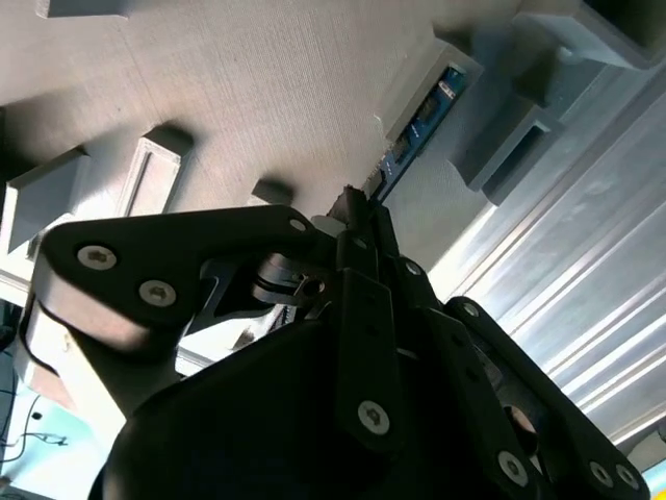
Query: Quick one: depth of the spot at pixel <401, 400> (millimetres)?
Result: 72 mm
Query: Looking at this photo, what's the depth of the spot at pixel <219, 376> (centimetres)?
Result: 6.8 cm
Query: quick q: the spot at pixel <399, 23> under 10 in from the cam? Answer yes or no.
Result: Yes
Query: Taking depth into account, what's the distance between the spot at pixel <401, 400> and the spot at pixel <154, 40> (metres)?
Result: 0.151 m
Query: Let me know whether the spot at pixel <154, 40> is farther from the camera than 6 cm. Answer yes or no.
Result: Yes
